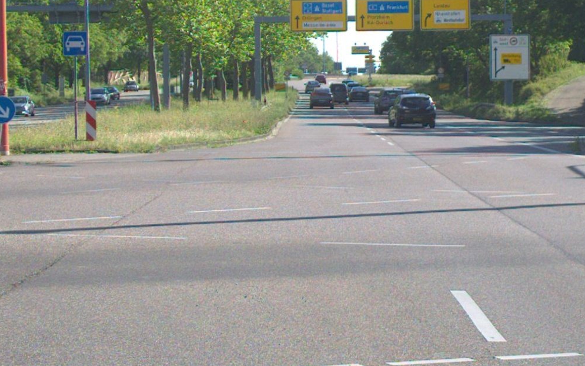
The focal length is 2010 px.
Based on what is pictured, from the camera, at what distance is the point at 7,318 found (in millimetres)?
13746

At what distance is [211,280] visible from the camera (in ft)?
53.9

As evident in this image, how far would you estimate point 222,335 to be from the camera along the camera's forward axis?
12.9 m

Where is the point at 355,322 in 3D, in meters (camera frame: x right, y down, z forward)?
(0.43, 0.94, 13.66)

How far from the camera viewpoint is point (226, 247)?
1981cm

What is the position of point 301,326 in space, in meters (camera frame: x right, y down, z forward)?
(0.06, 0.95, 13.47)

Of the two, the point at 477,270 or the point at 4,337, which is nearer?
the point at 4,337

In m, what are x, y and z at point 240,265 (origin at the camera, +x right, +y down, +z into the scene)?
(-0.46, 0.73, 17.88)

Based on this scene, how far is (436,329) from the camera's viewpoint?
1329 centimetres

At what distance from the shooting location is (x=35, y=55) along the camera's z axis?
143 ft

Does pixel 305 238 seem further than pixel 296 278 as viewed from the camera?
Yes

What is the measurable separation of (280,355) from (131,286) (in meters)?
4.17

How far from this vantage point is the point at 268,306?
48.0 feet

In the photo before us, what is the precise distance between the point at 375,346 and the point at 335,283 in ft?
12.5

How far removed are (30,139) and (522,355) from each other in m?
38.0

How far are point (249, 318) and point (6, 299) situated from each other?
7.16ft

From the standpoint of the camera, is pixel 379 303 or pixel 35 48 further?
pixel 35 48

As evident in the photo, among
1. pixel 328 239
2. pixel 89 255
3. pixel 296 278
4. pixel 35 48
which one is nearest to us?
pixel 296 278

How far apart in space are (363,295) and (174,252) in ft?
13.2

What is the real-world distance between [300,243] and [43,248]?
261 cm

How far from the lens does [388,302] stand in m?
15.0

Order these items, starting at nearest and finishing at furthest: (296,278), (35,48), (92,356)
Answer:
(92,356)
(296,278)
(35,48)

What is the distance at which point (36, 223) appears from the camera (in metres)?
23.2
